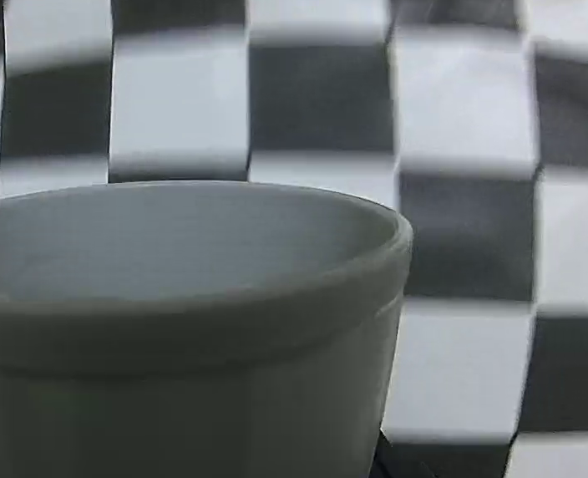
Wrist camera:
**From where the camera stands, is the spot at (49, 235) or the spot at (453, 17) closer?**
the spot at (49, 235)

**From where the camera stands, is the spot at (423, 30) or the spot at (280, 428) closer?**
the spot at (280, 428)

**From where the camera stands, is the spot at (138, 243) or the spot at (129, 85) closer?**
the spot at (138, 243)

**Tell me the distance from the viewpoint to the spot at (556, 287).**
136 mm

